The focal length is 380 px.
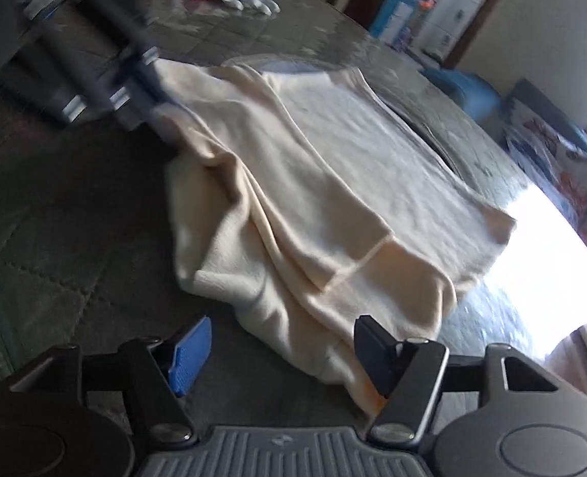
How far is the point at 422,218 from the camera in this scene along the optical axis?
31.6cm

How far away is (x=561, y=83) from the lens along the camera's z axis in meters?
1.468

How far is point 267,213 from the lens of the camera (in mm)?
211

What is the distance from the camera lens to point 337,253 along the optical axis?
0.735ft

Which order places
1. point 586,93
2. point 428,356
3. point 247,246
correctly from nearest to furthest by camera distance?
point 428,356 → point 247,246 → point 586,93

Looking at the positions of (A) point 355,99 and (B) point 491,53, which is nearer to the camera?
(A) point 355,99

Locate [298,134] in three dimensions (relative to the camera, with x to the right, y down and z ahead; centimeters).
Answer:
(0.4, -7.9, 28.1)

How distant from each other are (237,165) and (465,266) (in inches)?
8.06

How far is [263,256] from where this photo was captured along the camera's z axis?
0.649 ft

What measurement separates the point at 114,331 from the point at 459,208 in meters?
0.331

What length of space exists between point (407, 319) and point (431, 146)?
292 millimetres

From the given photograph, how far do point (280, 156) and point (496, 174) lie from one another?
14.65 inches

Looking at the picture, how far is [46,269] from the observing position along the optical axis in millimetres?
156

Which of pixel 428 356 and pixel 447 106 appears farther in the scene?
pixel 447 106

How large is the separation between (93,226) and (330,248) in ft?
0.446

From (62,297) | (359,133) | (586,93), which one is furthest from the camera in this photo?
(586,93)

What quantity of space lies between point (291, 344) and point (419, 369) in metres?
0.110

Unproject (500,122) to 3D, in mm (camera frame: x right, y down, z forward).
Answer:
(976, -535, 1527)

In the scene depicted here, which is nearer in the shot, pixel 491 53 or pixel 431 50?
pixel 491 53

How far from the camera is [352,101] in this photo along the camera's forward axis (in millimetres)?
413

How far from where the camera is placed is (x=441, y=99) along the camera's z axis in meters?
0.592

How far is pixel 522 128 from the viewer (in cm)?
147.4

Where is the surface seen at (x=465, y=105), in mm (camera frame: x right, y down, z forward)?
(630, -481, 1222)
